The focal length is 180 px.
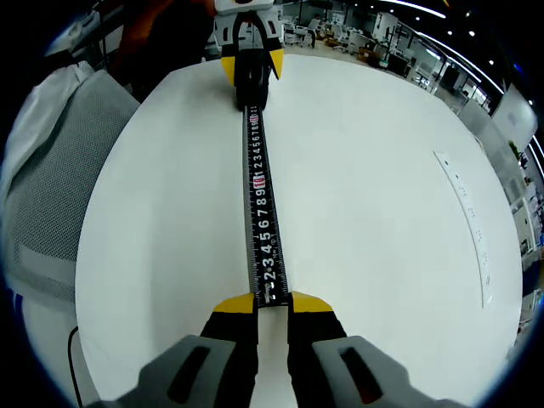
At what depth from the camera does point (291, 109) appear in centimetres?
23.7

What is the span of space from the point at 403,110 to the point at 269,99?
0.314 m

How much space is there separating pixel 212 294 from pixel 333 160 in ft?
0.600

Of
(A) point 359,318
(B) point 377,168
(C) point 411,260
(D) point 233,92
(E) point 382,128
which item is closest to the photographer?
(A) point 359,318

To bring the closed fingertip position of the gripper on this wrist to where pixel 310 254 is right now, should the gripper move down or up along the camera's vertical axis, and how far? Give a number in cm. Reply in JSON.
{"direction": "up", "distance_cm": 2.5}

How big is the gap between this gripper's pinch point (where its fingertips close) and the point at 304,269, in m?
0.027

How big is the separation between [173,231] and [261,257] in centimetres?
8.9

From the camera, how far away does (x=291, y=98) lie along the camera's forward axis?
0.831 feet

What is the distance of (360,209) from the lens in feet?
0.545

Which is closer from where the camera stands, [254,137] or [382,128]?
[254,137]

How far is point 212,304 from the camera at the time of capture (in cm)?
12.2

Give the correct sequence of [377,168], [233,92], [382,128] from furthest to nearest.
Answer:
[233,92]
[382,128]
[377,168]

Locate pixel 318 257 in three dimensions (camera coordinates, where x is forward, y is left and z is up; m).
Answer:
(0.144, -0.035, -0.040)

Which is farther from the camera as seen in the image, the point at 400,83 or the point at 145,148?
the point at 400,83

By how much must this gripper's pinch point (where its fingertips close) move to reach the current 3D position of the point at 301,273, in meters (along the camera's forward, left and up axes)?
(0.013, -0.016, 0.011)

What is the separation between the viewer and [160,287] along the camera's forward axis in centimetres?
12.3

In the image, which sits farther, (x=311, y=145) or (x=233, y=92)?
(x=233, y=92)

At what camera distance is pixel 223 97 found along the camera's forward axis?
25.2 cm

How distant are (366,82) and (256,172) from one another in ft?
1.434

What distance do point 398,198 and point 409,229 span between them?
0.039 meters

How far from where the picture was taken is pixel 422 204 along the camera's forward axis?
17.5 cm

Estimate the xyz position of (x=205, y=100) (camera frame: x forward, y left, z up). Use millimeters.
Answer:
(248, 121, 186)

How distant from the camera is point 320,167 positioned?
0.187 m

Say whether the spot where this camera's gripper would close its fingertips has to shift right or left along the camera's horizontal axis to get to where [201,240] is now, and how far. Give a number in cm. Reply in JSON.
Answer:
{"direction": "left", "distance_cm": 7.0}

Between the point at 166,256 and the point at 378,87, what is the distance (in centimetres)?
55.1

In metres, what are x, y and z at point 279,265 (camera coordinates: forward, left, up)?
(0.121, -0.002, -0.039)

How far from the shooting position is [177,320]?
0.370 feet
